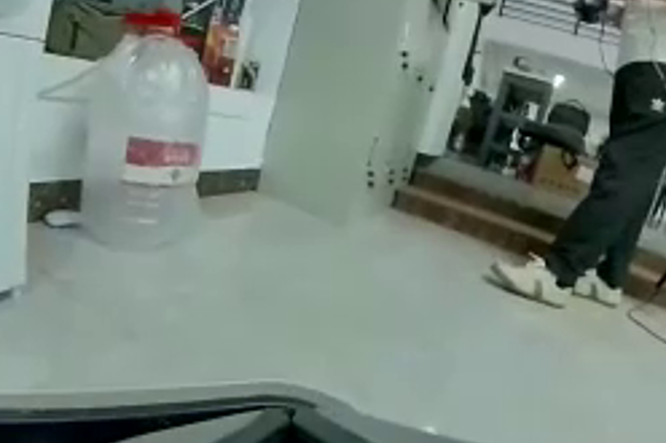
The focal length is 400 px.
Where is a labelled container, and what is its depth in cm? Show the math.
Position in the image: (154, 92)
Opposite edges: (89, 126), (202, 134)
Size in pixels = √((202 - 89)² + (134 - 126)²) = 113 px
True size ≈ 23.8 cm
Distance from the camera = focal length × true size / size in pixels = 400 × 23.8 / 113 = 84.2 cm
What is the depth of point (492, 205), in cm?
205.4
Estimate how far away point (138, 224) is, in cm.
84.9
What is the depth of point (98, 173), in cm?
82.1
